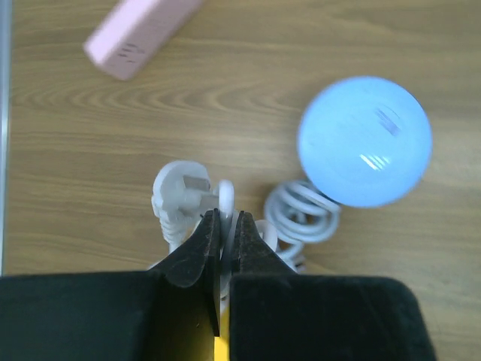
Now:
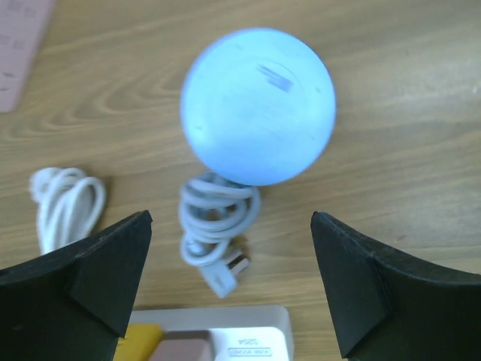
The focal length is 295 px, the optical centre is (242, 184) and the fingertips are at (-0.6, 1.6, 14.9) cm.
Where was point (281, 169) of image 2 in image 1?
[371, 196]
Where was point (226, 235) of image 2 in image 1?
[306, 239]
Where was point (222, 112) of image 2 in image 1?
[335, 136]
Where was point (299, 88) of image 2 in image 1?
[404, 135]
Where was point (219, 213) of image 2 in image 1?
[300, 218]
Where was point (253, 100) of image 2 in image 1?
[364, 134]
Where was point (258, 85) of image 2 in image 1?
[371, 123]
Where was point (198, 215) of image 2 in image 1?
[286, 215]
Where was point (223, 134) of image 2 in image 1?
[330, 154]
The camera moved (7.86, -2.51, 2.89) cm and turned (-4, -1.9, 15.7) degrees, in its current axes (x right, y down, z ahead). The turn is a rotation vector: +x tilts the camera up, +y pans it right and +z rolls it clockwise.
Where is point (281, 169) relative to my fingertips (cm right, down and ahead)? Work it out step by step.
Same point in image 1: (371, 196)
Lens distortion: small
Without the rotation = (371, 196) rotated by (4, 1.9, -15.7) degrees = (379, 138)
Parallax in x = 379 - 281 = 98 px
Pixels from centre = 379 - 242 = 137 px
Depth = (focal length * move right - pixels from centre * move ahead) / parallax = (295 * 7.86 - 137 * 2.89) / 98 = (2318.7 - 395.93) / 98 = 1922.77 / 98 = 19.6 cm
Right of the camera = (x - centre x) * depth / focal length = (281 - 242) * 19.6 / 295 = 2.6 cm
Down from the camera = (y - centre y) * depth / focal length = (169 - 184) * 19.6 / 295 = -1.0 cm
Offset = (right, down, depth) - fingertips = (2.6, -1.0, 19.6) - (-0.6, 1.6, 14.9) = (3.2, -2.6, 4.7) cm
Would the fingertips close on that exact spot? no
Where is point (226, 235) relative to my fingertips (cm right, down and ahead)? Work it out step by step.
Same point in image 1: (306, 239)
Lens distortion: small
Without the rotation = (306, 239) rotated by (4, 1.9, -15.7) degrees = (325, 198)
Parallax in x = 325 - 226 = 99 px
Pixels from centre = 325 - 242 = 83 px
Depth = (focal length * move right - pixels from centre * move ahead) / parallax = (295 * 7.86 - 83 * 2.89) / 99 = (2318.7 - 239.87) / 99 = 2078.83 / 99 = 21.0 cm
Right of the camera = (x - centre x) * depth / focal length = (226 - 242) * 21.0 / 295 = -1.1 cm
Down from the camera = (y - centre y) * depth / focal length = (235 - 184) * 21.0 / 295 = 3.6 cm
Offset = (right, down, depth) - fingertips = (-1.1, 3.6, 21.0) - (-0.6, 1.6, 14.9) = (-0.5, 2.0, 6.1) cm
Would the fingertips close on that exact spot? no
